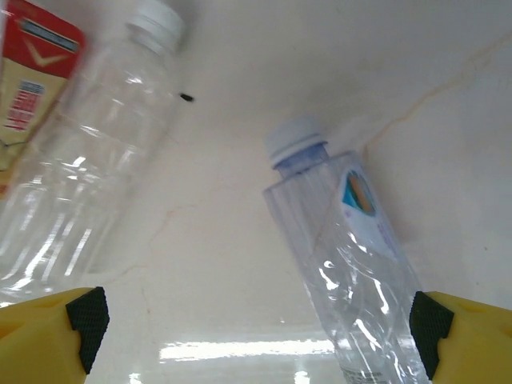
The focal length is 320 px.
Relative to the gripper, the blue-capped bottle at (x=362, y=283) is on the right.
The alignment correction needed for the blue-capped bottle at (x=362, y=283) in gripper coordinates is 2.5 inches to the right and 2.6 inches down.
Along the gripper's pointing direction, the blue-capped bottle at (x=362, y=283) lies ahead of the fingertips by 3.2 inches.
